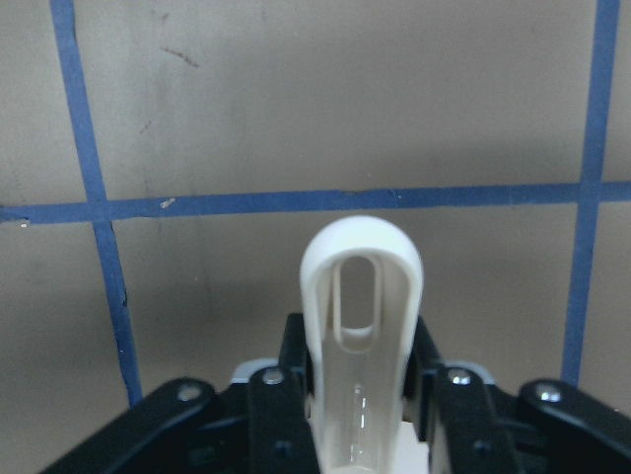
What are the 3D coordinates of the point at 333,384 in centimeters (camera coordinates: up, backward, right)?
(-5.0, -15.2, 0.5)

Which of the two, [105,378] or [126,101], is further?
[105,378]

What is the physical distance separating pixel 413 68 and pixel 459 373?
0.147 meters

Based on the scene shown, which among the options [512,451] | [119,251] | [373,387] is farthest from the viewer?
[119,251]

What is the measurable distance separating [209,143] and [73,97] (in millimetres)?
68

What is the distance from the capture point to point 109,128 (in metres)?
0.218

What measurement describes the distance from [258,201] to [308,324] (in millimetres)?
108

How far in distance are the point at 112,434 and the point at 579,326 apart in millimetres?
221

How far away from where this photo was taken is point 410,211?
0.220 m

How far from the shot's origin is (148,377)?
24.5cm

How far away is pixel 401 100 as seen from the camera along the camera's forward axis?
209mm

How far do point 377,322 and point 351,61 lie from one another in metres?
0.124

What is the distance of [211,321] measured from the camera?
236 millimetres

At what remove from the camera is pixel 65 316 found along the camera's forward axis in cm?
24.0

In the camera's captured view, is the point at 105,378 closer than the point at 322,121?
No

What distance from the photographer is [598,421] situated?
3.67 inches

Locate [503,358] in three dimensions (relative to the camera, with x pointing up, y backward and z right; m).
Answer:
(-0.063, -0.233, 0.094)

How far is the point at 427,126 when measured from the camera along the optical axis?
0.211 m

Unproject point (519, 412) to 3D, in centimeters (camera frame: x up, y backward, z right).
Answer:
(-4.0, -10.4, 4.5)

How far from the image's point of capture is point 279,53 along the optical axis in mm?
208

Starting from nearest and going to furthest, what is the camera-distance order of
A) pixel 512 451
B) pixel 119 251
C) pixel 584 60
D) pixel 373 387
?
1. pixel 512 451
2. pixel 373 387
3. pixel 584 60
4. pixel 119 251

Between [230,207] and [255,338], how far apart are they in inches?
2.72
